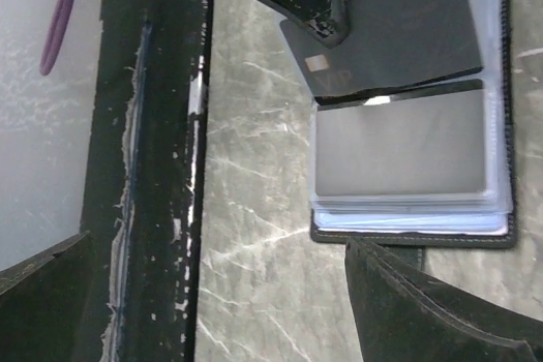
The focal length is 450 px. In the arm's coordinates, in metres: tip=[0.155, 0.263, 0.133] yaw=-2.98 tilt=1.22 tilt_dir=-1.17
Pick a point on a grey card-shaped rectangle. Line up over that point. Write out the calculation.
Grey card-shaped rectangle: pixel (398, 148)
Going straight down, the gripper lands at: (346, 275)
Error right in the image ≈ 0.039 m
Error up in the image ≈ 0.061 m
Image right, in the arm's axes = (cos(yaw), sin(yaw)) = (cos(-2.98), sin(-2.98)) = (-0.987, -0.161)
Image up, in the arm's axes = (-sin(yaw), cos(yaw)) = (0.161, -0.987)
Move = error right × image right + error up × image up = 0.039 × (-0.987, -0.161) + 0.061 × (0.161, -0.987) = (-0.029, -0.066) m
New position = tip + move = (0.155, 0.263) + (-0.029, -0.066) = (0.126, 0.197) m
Distance to move = √((-0.029)² + (-0.066)²) = 0.072 m
Lined up already (within 0.02 m)? 0.072 ≥ 0.02, so no
